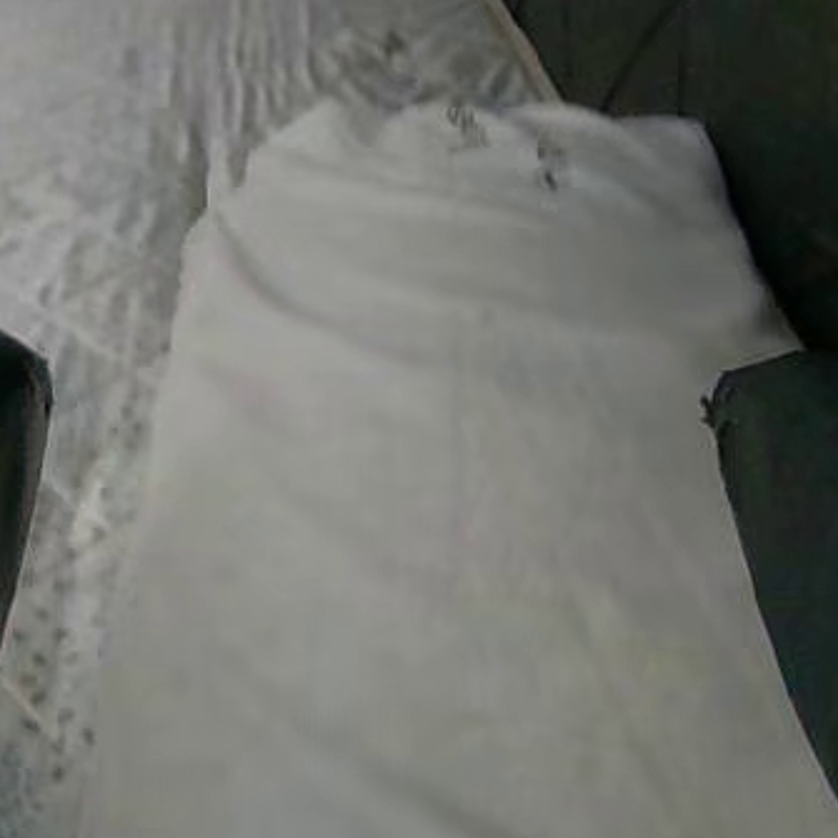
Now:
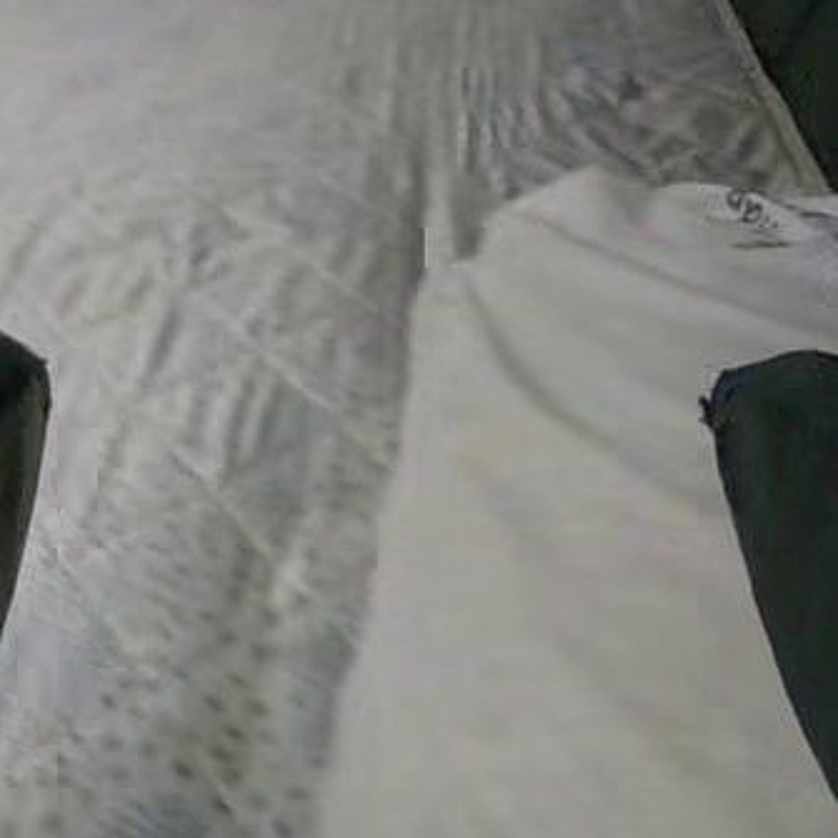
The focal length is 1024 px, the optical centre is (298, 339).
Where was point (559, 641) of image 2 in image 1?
[286, 491]
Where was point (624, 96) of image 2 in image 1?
[388, 50]
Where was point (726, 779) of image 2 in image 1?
[418, 570]
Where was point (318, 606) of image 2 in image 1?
[114, 536]
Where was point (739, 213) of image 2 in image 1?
[456, 126]
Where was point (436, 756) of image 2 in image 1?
[186, 609]
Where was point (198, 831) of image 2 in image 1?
[9, 751]
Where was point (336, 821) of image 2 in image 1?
[111, 691]
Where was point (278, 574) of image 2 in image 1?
[78, 513]
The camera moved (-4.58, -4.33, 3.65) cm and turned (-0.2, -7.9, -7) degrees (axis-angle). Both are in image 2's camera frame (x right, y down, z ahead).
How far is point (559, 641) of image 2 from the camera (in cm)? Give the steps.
Match in image 1: (286, 491)
Lens distortion: small
Corrected for the turn = (286, 491) rotated by (0.2, 7.9, 7) degrees = (409, 494)
Parallax in x = 409 − 559 = -150 px
Pixels from centre = 409 − 298 = 111 px
Depth = (focal length × move right − pixels from centre × move ahead) ÷ parallax = (1024 × (-4.58) − 111 × 3.65) ÷ (-150) = (-4689.92 − 405.15) ÷ (-150) = -5095.07 ÷ (-150) = 34.0 cm
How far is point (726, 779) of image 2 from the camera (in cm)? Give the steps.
Match in image 1: (418, 570)
Lens distortion: small
Corrected for the turn = (418, 570) rotated by (0.2, 7.9, 7) degrees = (534, 594)
Parallax in x = 534 − 726 = -192 px
Pixels from centre = 534 − 298 = 236 px
Depth = (focal length × move right − pixels from centre × move ahead) ÷ parallax = (1024 × (-4.58) − 236 × 3.65) ÷ (-192) = (-4689.92 − 861.4) ÷ (-192) = -5551.32 ÷ (-192) = 28.9 cm
